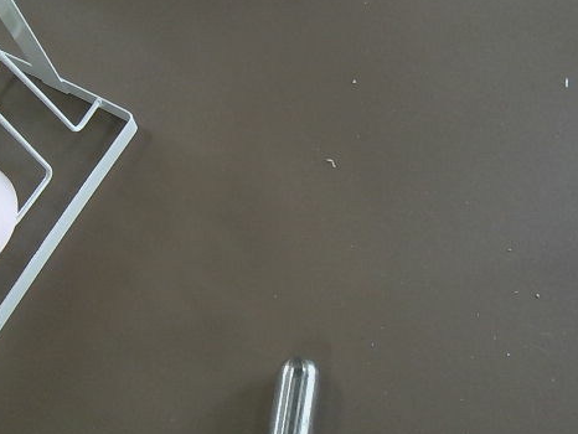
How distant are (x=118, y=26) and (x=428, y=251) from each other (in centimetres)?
26.1

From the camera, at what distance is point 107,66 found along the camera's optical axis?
392mm

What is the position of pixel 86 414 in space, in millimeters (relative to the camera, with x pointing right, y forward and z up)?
(-111, 315, -109)

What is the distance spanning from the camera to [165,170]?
1.205 ft

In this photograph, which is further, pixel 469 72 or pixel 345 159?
pixel 469 72

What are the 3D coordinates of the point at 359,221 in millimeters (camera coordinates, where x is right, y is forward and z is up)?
(44, 360, -3)

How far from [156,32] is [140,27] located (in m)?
0.012

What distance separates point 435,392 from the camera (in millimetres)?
326

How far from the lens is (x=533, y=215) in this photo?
1.201ft

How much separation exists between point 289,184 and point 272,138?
34 millimetres

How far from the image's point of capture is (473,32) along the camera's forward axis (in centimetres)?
41.3

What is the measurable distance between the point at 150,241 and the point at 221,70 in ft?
0.424

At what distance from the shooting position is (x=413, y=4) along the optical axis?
42.0 cm

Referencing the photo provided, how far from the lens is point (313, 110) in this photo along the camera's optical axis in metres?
0.386

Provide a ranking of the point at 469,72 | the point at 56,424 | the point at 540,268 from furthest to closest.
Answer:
the point at 469,72
the point at 540,268
the point at 56,424

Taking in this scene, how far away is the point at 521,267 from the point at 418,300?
2.69 inches

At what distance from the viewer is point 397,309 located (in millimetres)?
342

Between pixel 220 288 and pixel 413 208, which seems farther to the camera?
pixel 413 208

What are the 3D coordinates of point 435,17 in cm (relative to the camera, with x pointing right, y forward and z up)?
(10.5, 41.7, 14.3)

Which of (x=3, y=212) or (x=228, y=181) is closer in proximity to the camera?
(x=3, y=212)

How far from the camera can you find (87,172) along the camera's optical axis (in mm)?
363

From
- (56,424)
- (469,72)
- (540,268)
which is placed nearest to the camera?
(56,424)

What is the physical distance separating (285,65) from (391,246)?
145mm
